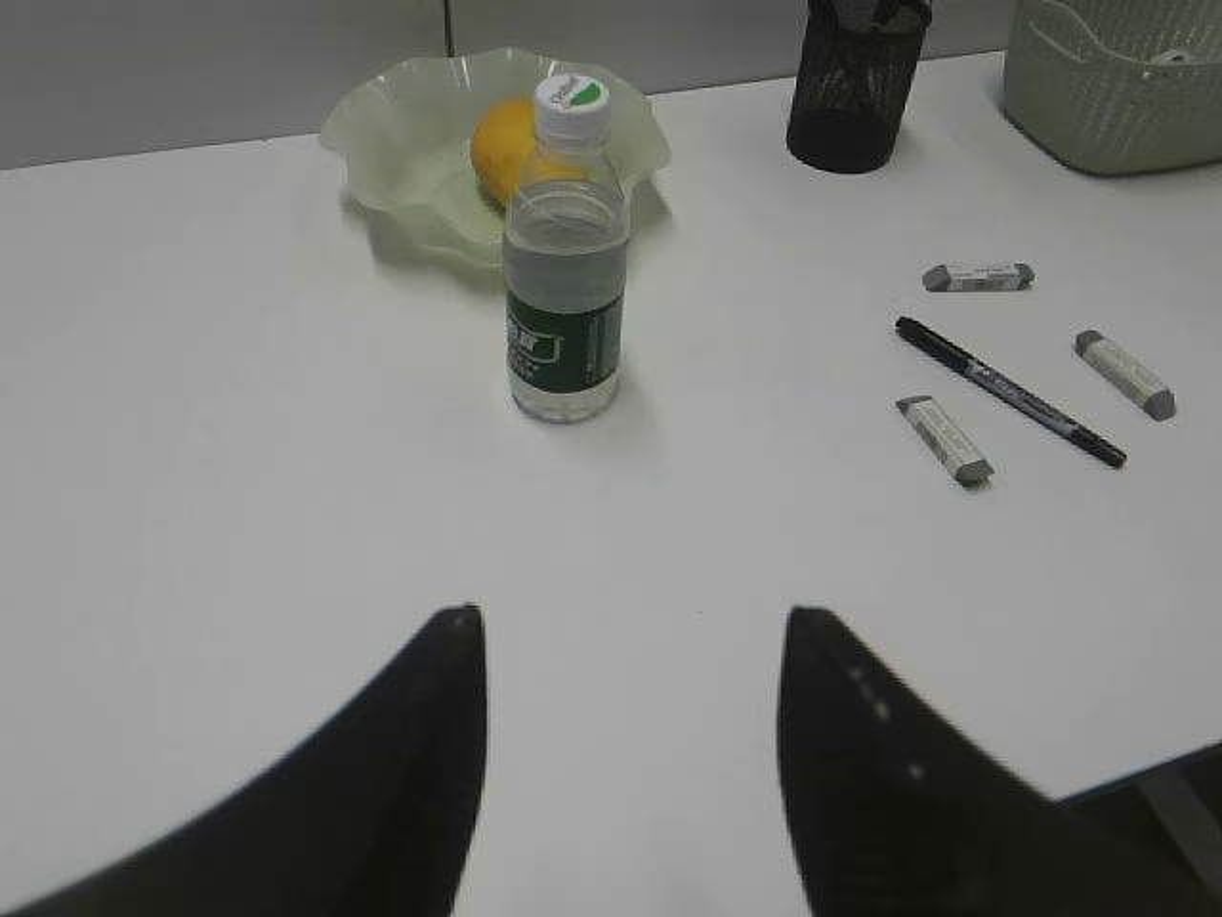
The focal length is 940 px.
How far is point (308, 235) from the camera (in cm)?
59.0
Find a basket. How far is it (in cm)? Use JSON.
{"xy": [1114, 81], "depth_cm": 62.6}
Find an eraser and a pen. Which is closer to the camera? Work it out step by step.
Eraser: at (944, 438), depth ≈ 47.7 cm
Pen: at (913, 333), depth ≈ 53.7 cm
Compare the depths: 47.7 < 53.7
Closer to the camera: eraser
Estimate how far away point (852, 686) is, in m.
0.095
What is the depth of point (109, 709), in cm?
36.8
